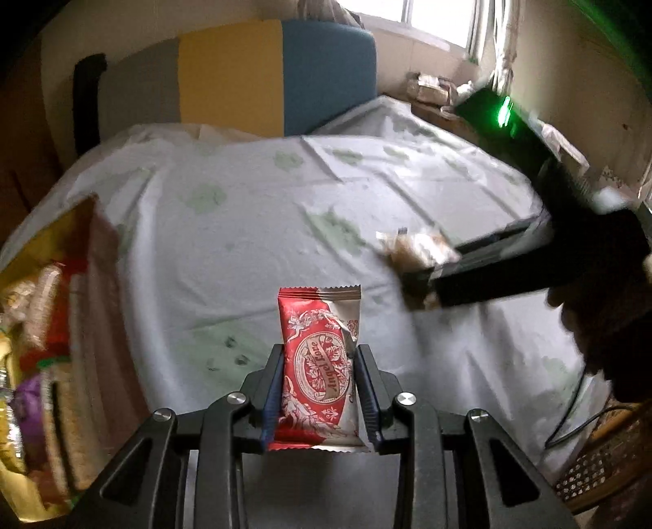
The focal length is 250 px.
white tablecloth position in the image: x=245, y=204
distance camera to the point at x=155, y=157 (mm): 414
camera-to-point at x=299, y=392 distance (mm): 95
